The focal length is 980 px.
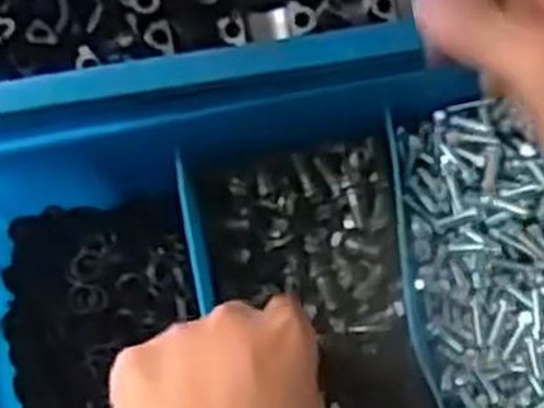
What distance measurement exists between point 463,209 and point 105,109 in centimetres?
17.9

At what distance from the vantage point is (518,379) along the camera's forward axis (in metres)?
0.456

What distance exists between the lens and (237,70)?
0.469 meters

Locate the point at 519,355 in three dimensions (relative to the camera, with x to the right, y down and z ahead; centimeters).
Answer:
(11.9, 7.3, 45.7)

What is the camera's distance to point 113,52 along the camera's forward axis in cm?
49.4

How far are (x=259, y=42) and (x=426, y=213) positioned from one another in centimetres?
11.5

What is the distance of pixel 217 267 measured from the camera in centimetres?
51.1

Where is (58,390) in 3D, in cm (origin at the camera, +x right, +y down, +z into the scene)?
(-10.6, 9.5, 50.7)

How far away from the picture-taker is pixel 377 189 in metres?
0.494

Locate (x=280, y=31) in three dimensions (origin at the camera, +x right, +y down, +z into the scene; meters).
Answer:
(0.006, -0.080, 0.469)

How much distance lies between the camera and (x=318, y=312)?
48.8 cm

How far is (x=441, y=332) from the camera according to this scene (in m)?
0.469

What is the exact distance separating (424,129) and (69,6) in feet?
0.594

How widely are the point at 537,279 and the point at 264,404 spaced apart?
0.167m

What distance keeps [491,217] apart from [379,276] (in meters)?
0.062

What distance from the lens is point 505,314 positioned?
467mm

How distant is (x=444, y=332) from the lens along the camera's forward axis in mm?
469

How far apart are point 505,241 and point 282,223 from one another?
112 mm
